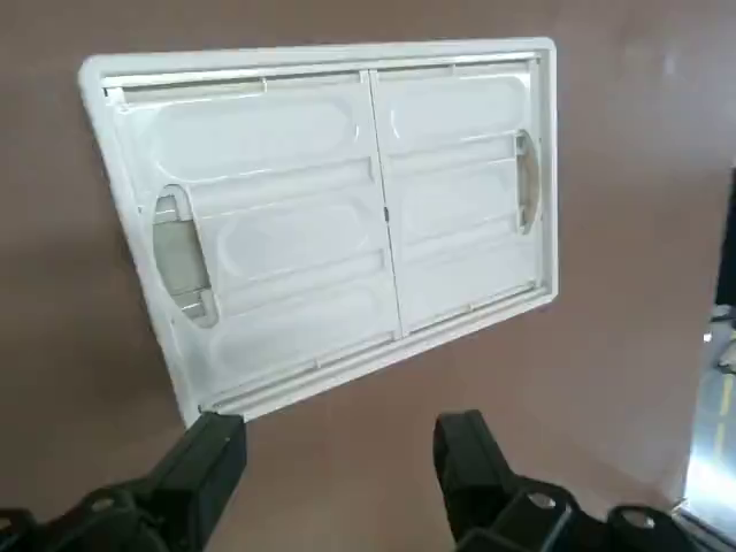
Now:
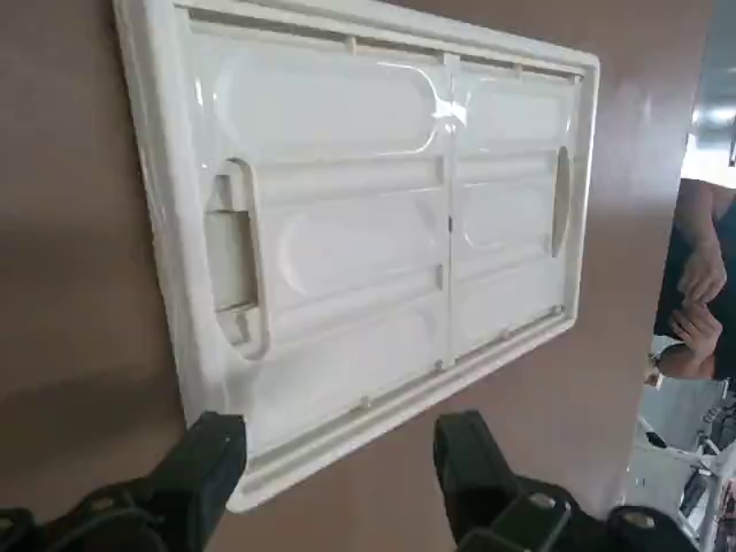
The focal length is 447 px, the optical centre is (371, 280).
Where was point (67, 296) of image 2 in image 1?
[76, 285]
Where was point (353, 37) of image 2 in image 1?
[263, 77]
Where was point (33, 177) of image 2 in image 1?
[46, 210]
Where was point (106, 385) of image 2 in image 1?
[109, 345]
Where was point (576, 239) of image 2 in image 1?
[549, 217]
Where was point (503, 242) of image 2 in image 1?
[454, 225]
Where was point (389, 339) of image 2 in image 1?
[333, 313]
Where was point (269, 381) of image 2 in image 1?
[223, 344]
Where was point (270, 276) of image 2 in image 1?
[214, 267]
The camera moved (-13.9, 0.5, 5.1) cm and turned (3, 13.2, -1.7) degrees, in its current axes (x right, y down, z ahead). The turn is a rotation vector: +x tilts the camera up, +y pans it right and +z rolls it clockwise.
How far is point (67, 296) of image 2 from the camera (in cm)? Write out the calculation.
Match in image 1: (76, 285)
Lens distortion: small
Without the rotation = (76, 285) rotated by (-3, -13.2, 1.7) degrees = (-103, 300)
Disparity in x = -103 − 67 = -170 px
Pixels from centre = -103 − 371 = -474 px
Depth = (focal length × move right − pixels from centre × move ahead) ÷ disparity = (447 × (-13.9) − (-474) × 5.1) ÷ (-170) = (-6213.3 − (-2417.4)) ÷ (-170) = -3795.9 ÷ (-170) = 22.3 cm
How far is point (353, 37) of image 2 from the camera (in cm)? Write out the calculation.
Match in image 1: (263, 77)
Lens distortion: small
Without the rotation = (263, 77) rotated by (-3, -13.2, 1.7) degrees = (156, 84)
Disparity in x = 156 − 353 = -197 px
Pixels from centre = 156 − 371 = -215 px
Depth = (focal length × move right − pixels from centre × move ahead) ÷ disparity = (447 × (-13.9) − (-215) × 5.1) ÷ (-197) = (-6213.3 − (-1096.5)) ÷ (-197) = -5116.8 ÷ (-197) = 26.0 cm
